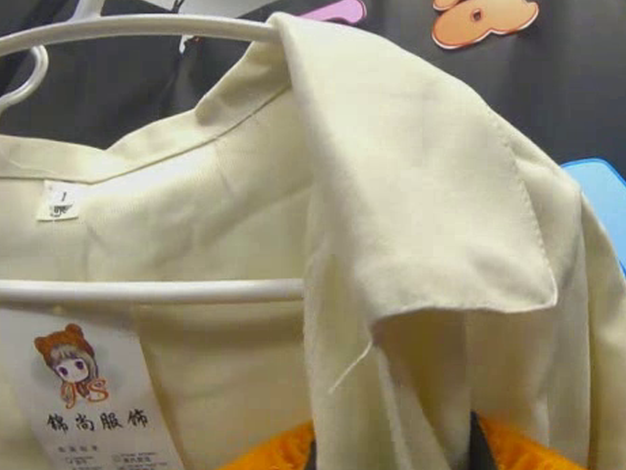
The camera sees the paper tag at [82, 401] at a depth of 11.8cm.
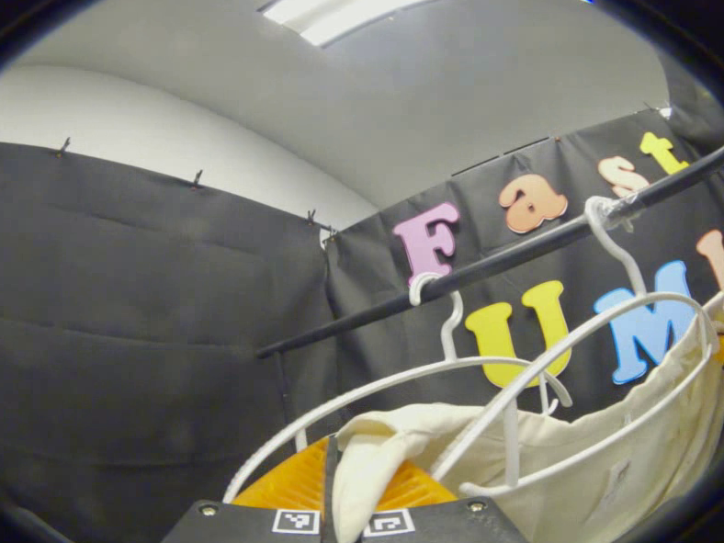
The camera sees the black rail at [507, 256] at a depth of 23.2cm.
